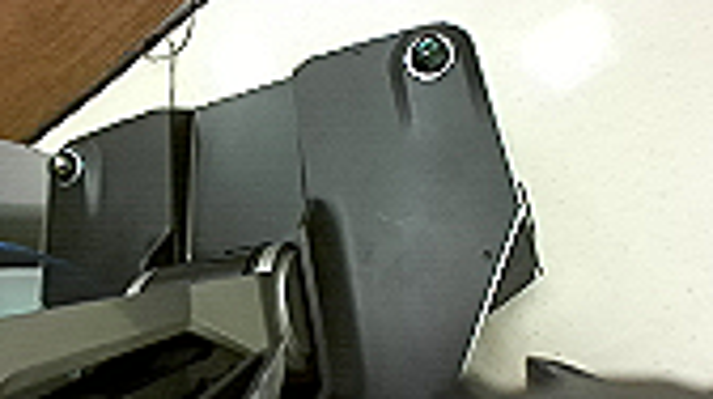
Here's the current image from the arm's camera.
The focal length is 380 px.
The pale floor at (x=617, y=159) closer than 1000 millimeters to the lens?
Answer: Yes.
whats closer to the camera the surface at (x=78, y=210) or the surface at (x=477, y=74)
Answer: the surface at (x=477, y=74)
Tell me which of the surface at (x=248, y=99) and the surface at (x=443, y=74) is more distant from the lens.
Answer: The surface at (x=248, y=99), by depth.
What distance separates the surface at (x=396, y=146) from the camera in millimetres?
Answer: Depth: 438 millimeters.
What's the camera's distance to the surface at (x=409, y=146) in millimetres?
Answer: 435 millimeters.
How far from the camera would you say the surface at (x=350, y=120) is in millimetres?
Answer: 454 millimeters, roughly.
